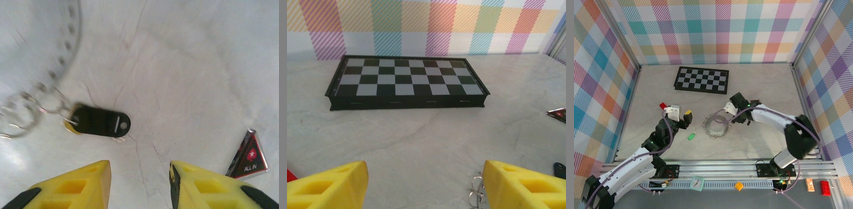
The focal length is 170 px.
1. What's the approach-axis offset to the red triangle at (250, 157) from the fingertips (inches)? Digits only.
3.5
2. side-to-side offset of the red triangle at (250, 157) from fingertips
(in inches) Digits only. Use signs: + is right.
+5.3
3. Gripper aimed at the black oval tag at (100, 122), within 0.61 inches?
nope
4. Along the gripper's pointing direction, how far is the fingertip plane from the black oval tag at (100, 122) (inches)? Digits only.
2.0
